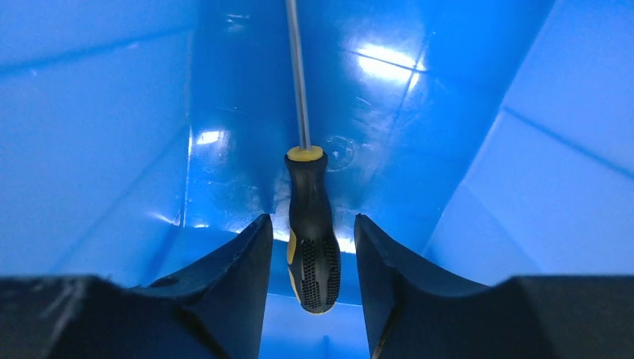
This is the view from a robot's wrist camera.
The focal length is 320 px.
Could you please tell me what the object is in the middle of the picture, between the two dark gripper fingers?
A screwdriver
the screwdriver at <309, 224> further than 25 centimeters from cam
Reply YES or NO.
NO
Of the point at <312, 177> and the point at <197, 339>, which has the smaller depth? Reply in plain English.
The point at <197, 339>, it seems.
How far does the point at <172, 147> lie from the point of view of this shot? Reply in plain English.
The point at <172, 147> sits about 13 centimeters away.
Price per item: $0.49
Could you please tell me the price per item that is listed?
$0.49
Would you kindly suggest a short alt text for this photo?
Gripper reaching for a screwdriver in a blue bin
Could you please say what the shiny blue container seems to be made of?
Plastic
